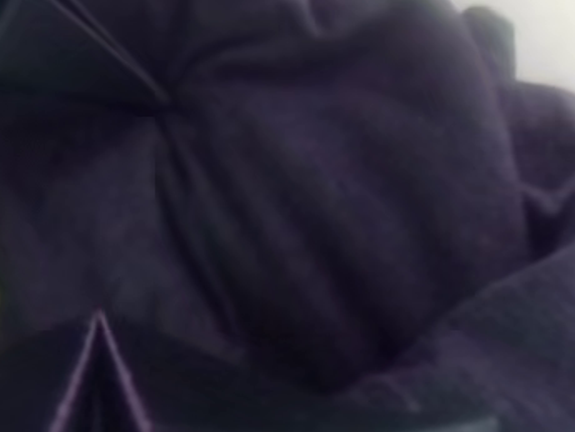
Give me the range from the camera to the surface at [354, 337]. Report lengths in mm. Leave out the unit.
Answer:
135
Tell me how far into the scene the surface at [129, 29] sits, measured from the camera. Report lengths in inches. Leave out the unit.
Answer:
6.4
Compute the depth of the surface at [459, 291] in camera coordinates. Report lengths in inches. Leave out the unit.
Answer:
5.2
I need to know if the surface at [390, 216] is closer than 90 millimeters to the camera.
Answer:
No
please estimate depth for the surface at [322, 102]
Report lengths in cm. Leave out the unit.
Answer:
15.6
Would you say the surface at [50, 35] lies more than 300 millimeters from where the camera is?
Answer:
No
